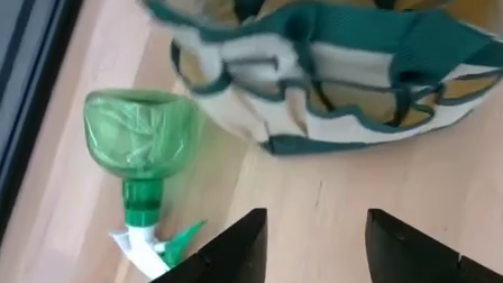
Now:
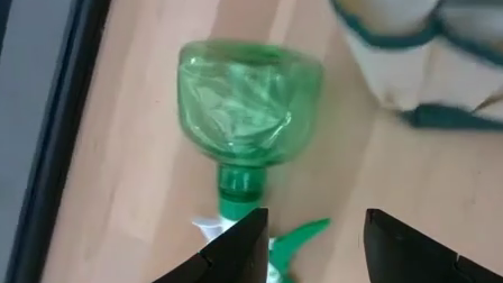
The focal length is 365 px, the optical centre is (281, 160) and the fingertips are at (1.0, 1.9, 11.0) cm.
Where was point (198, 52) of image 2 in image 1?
[98, 94]
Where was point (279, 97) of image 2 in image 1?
[158, 126]
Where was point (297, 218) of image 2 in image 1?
[188, 223]
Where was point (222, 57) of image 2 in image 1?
[116, 98]
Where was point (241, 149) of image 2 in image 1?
[136, 164]
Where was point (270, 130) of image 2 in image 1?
[153, 150]
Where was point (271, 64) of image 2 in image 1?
[152, 103]
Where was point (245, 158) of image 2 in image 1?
[140, 172]
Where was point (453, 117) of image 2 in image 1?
[295, 143]
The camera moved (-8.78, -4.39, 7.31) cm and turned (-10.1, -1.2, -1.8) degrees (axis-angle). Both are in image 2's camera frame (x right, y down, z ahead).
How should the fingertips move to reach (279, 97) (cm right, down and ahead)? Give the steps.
Same point in image 1: (158, 126)
Lens distortion: small
With the camera's turn undone = (158, 126) rotated by (10.1, 1.2, 1.8) degrees = (165, 56)
Shift in x = 165 - 279 = -114 px
Pixels from centre = 165 - 281 = -116 px
Depth = (focal length × move right - pixels from centre × move ahead) / shift = (365 × (-8.78) - (-116) × 7.31) / (-114) = (-3204.7 - (-847.96)) / (-114) = -2356.74 / (-114) = 20.7 cm
Right of the camera = (x - centre x) × depth / focal length = (279 - 281) × 20.7 / 365 = -0.1 cm
Down from the camera = (y - centre y) × depth / focal length = (97 - 160) × 20.7 / 365 = -3.6 cm
Offset = (right, down, depth) - fingertips = (-0.1, -3.6, 20.7) - (1.0, 1.9, 11.0) = (-1.1, -5.5, 9.7) cm
Is that point where the fingertips would close? no
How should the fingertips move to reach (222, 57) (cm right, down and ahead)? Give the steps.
Same point in image 1: (116, 98)
Lens distortion: small
With the camera's turn undone = (116, 98) rotated by (10.1, 1.2, 1.8) degrees = (121, 25)
Shift in x = 121 - 222 = -101 px
Pixels from centre = 121 - 281 = -160 px
Depth = (focal length × move right - pixels from centre × move ahead) / shift = (365 × (-8.78) - (-160) × 7.31) / (-101) = (-3204.7 - (-1169.6)) / (-101) = -2035.1 / (-101) = 20.1 cm
Right of the camera = (x - centre x) × depth / focal length = (222 - 281) × 20.1 / 365 = -3.2 cm
Down from the camera = (y - centre y) × depth / focal length = (57 - 160) × 20.1 / 365 = -5.7 cm
Offset = (right, down, depth) - fingertips = (-3.2, -5.7, 20.1) - (1.0, 1.9, 11.0) = (-4.2, -7.6, 9.1) cm
Is that point where the fingertips would close? no
